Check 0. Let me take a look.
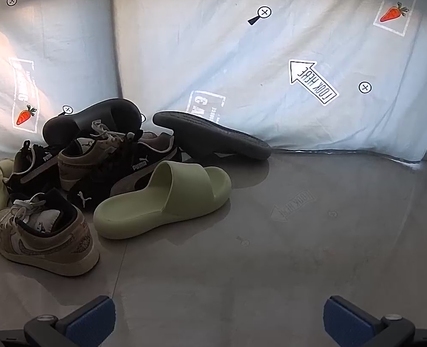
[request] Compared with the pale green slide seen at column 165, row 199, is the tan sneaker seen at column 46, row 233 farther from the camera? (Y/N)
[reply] N
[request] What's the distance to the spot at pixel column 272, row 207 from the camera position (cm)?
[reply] 58.8 centimeters
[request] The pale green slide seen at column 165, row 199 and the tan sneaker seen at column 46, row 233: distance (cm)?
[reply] 21.9 centimeters
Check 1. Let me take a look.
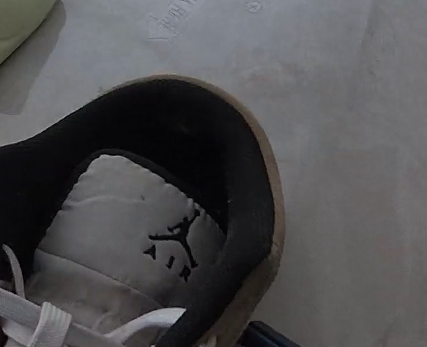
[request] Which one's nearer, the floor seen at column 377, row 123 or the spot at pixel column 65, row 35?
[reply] the floor seen at column 377, row 123
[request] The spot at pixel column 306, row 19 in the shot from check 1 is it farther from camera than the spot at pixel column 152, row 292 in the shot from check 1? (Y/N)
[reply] Y
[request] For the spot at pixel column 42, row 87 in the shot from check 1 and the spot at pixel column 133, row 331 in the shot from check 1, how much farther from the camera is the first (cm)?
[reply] 19.2 centimeters
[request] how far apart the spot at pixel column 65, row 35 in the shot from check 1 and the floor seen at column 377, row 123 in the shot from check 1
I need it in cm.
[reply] 25.0 centimeters
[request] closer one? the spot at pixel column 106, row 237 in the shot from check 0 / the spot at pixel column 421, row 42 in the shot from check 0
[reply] the spot at pixel column 106, row 237 in the shot from check 0
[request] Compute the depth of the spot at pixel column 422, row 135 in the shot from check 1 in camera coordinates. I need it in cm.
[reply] 29.0 centimeters
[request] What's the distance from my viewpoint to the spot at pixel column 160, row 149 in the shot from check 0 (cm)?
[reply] 64.4 centimeters
